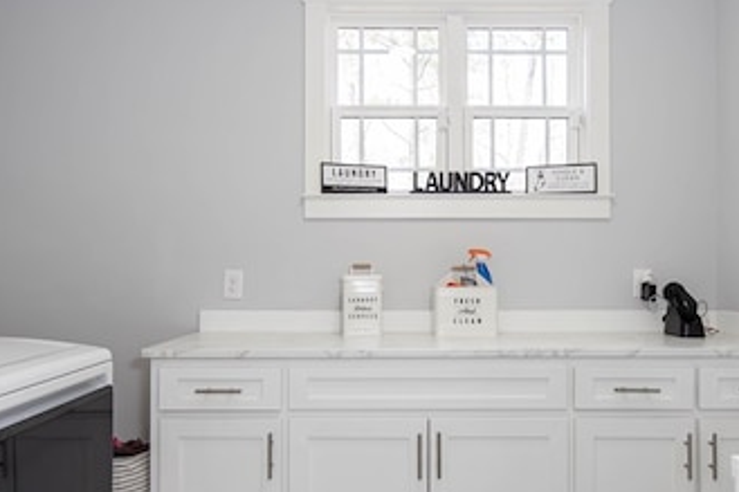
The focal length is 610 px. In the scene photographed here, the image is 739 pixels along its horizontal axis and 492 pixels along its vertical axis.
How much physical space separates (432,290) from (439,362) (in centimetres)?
61

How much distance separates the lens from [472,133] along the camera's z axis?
2.75m

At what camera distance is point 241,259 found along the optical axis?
103 inches

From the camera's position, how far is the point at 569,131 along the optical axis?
2.75 meters

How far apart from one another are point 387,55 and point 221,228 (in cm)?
105

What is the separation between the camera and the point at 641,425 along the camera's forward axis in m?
1.99

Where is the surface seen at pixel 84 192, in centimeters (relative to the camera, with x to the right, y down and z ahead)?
(-120, -21, 265)

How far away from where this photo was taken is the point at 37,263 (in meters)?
2.62

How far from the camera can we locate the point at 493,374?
203 centimetres

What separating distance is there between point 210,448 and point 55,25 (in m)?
1.91

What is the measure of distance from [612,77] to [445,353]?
1.48 m

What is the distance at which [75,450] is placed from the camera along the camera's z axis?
5.21 feet

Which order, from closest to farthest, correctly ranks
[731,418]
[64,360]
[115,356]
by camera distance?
[64,360], [731,418], [115,356]

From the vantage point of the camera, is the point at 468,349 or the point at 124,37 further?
the point at 124,37

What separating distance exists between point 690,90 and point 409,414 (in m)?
1.85

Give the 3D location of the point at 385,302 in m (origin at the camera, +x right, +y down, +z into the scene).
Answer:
(0.07, 0.25, 2.60)

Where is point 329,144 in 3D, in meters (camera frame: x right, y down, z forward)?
(-0.17, -0.42, 2.69)

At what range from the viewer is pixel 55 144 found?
8.75 ft

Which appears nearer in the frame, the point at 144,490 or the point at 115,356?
the point at 144,490

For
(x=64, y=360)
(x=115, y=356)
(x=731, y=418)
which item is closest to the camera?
(x=64, y=360)

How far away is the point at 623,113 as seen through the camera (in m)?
2.66

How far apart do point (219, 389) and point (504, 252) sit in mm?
1310

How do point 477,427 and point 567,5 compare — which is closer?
point 477,427
